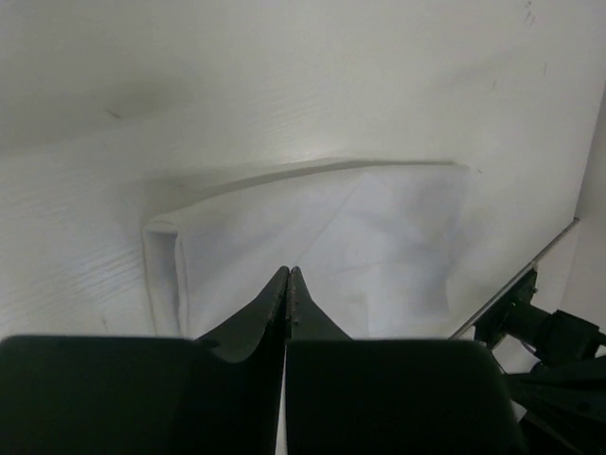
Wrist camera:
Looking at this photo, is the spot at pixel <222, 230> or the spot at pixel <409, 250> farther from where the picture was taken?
The spot at pixel <409, 250>.

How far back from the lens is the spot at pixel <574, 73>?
51.2 centimetres.

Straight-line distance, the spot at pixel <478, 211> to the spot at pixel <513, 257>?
18.6 centimetres.

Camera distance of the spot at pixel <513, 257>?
59.6 centimetres.

